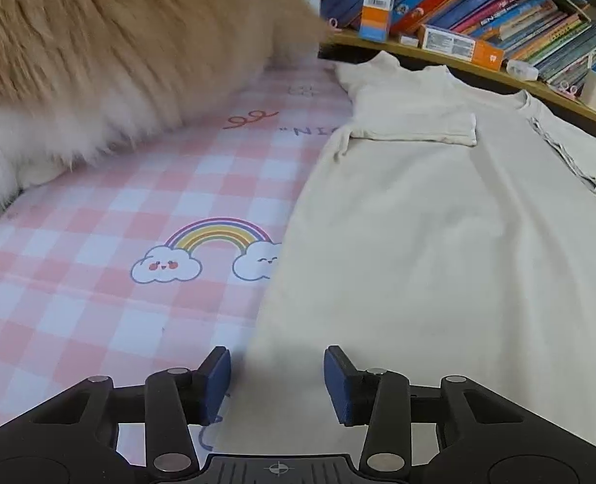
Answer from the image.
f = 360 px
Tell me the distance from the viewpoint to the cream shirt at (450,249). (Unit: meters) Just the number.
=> 0.239
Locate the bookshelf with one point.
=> (499,15)
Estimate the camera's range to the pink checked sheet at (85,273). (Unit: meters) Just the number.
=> 0.198
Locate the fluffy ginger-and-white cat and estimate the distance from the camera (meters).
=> (85,45), 0.207 m
